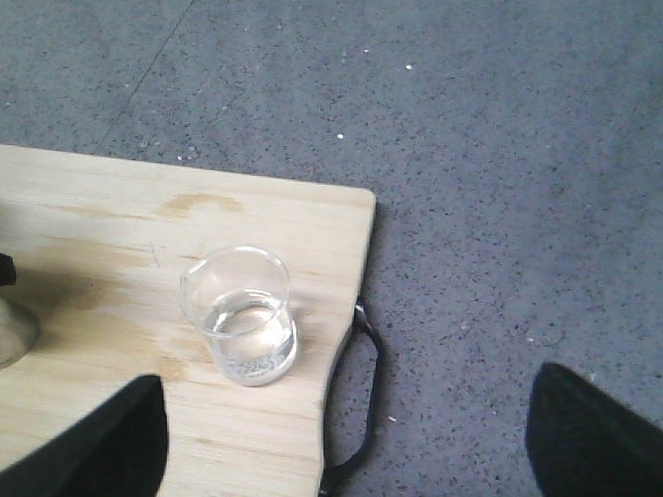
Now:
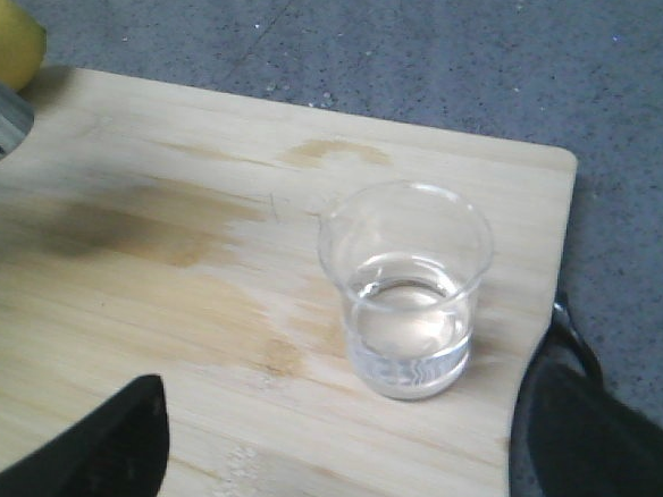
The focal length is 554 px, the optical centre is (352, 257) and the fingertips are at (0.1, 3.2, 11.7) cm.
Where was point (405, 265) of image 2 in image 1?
[244, 296]
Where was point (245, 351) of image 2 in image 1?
[142, 367]
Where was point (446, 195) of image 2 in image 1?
[260, 252]
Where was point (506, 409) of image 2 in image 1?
[321, 381]
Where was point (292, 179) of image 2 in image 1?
[167, 229]
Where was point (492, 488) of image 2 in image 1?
[311, 433]
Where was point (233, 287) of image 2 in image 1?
[128, 321]
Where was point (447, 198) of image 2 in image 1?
[261, 253]
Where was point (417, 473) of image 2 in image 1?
[264, 432]
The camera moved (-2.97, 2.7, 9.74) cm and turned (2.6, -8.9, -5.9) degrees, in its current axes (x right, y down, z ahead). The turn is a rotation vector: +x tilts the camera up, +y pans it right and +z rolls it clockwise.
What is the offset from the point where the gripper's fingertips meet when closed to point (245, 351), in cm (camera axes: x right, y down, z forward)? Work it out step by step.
In image 1: (142, 367)
Lens distortion: small, but there's too little parallax to triangulate reliably
Depth ≈ 20.6 cm
Right of the camera = (x - centre x) · depth / focal length = (245 - 352) · 20.6 / 554 = -4.0 cm
Down from the camera = (y - centre y) · depth / focal length = (351 - 257) · 20.6 / 554 = 3.5 cm
From the fingertips = (right, down, depth) - fingertips = (-4.0, 3.5, 20.6) - (0.1, 3.2, 11.7) = (-4.1, 0.3, 8.9) cm
Is that point where the fingertips would close? no
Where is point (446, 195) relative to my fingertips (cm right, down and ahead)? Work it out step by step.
In image 1: (260, 252)
Lens distortion: small
Corrected for the turn = (260, 252) rotated by (-2.6, 8.9, 5.9) degrees = (346, 272)
Shift in x = 346 - 446 = -100 px
Pixels from centre = 346 - 352 = -6 px
Depth = (focal length · move right - pixels from centre · move ahead) / shift = (554 · (-2.97) - (-6) · 9.74) / (-100) = (-1645.38 - (-58.44)) / (-100) = -1586.94 / (-100) = 15.9 cm
Right of the camera = (x - centre x) · depth / focal length = (446 - 352) · 15.9 / 554 = 2.7 cm
Down from the camera = (y - centre y) · depth / focal length = (195 - 257) · 15.9 / 554 = -1.8 cm
From the fingertips = (right, down, depth) - fingertips = (2.7, -1.8, 15.9) - (0.1, 3.2, 11.7) = (2.6, -5.0, 4.2) cm
Is that point where the fingertips would close? no
